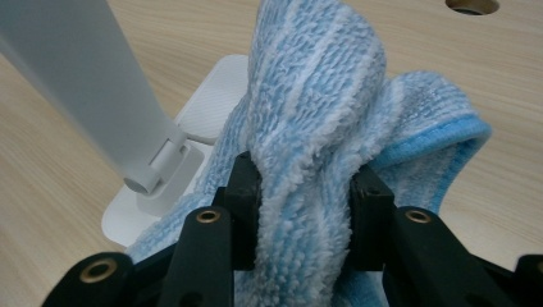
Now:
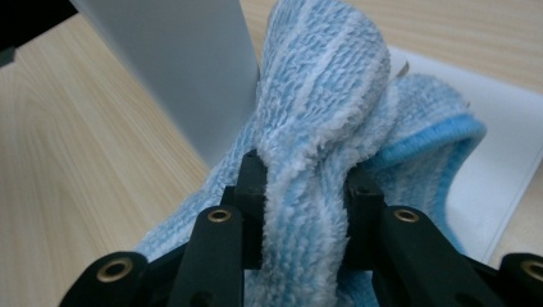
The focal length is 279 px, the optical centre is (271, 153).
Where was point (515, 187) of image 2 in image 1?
hidden
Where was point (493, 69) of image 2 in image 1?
hidden
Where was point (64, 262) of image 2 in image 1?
out of view
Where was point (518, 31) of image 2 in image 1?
hidden
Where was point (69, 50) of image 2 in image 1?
out of view
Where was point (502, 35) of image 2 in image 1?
hidden
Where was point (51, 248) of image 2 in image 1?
out of view
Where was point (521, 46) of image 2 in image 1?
hidden
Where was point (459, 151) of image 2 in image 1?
on the gripper
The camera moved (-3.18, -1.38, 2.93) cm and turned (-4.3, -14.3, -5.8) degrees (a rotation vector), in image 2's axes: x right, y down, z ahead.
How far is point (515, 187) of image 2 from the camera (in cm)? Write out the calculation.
In image 1: hidden, so can't triangulate
Depth by eye ~ 13.6 cm
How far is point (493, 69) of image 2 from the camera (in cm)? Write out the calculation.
In image 1: hidden, so can't triangulate
Depth by eye ~ 17.8 cm
